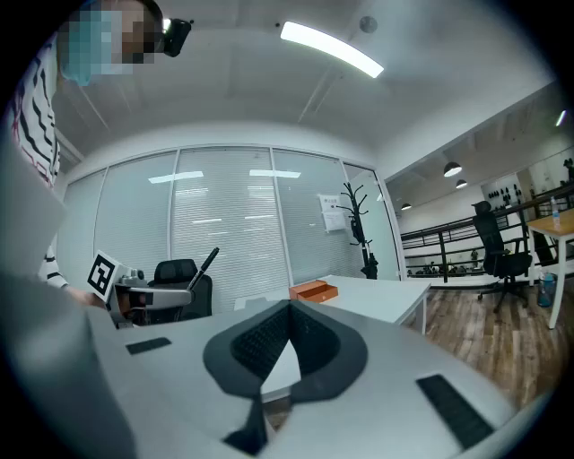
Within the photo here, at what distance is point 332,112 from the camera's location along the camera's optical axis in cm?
207.7

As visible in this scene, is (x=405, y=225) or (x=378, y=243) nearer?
(x=378, y=243)

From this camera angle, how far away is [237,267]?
1.173 meters

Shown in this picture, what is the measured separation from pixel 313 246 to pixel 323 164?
3.905ft

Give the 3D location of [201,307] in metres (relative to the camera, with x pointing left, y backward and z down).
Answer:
(0.665, -0.859, 0.580)

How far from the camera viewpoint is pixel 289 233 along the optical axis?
1412 mm

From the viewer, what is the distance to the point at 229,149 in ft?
4.477

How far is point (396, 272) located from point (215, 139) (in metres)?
3.414

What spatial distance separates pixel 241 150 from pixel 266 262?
1315mm

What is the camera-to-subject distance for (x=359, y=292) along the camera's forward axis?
29.63 inches

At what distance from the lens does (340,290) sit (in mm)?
864

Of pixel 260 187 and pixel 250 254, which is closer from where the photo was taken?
pixel 250 254

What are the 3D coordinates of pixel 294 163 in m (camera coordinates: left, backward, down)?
(-0.084, -1.619, -0.879)

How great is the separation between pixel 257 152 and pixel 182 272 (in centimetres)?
147.4

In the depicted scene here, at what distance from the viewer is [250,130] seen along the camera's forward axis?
152.4cm

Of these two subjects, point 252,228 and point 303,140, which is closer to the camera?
point 252,228

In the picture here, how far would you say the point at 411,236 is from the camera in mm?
3180
